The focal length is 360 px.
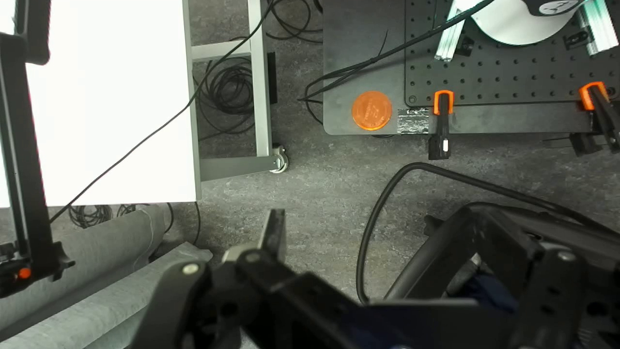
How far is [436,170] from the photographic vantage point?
1.291 meters

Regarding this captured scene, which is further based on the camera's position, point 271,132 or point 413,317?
point 271,132

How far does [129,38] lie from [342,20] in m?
0.386

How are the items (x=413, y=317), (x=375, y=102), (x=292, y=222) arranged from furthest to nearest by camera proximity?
(x=292, y=222) > (x=375, y=102) > (x=413, y=317)

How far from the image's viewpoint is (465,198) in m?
1.286

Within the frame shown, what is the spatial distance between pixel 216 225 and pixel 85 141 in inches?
35.59

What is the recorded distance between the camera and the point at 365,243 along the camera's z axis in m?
1.378

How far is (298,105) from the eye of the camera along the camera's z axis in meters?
1.418

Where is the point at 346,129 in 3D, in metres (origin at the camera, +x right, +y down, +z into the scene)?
(0.062, -0.082, 0.633)

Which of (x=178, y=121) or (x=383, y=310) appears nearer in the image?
(x=383, y=310)

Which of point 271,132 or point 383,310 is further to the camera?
point 271,132

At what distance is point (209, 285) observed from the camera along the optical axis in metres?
0.107

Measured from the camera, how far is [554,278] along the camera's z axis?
95mm

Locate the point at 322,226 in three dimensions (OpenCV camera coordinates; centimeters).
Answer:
(4.3, 20.3, 142.3)

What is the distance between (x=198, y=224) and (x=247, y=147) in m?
0.407

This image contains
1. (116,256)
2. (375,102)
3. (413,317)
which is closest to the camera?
(413,317)

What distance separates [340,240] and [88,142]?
963 mm

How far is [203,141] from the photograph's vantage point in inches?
60.80

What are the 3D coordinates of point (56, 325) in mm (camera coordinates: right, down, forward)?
(-591, 348, 824)

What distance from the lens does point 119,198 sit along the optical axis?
0.689 metres

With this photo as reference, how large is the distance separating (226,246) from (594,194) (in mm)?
1373

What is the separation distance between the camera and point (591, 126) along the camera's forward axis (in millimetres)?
540

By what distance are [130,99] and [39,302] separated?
0.659m
